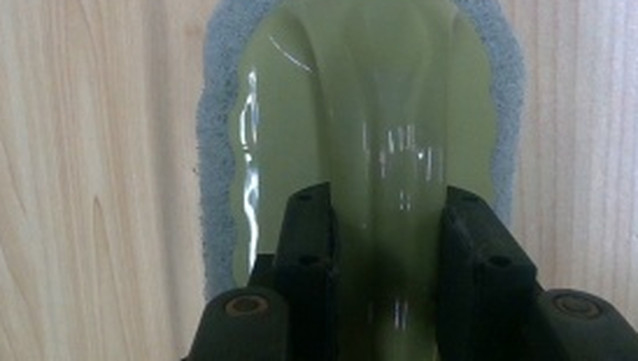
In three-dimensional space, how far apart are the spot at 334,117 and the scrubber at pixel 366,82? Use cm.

0.9 centimetres.

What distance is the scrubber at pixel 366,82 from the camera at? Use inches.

3.7 inches.

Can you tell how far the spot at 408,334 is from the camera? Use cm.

9.2 centimetres.

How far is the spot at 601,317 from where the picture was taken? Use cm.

6.7 centimetres.

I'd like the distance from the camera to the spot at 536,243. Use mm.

182 millimetres.

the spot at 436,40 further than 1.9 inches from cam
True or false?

True.

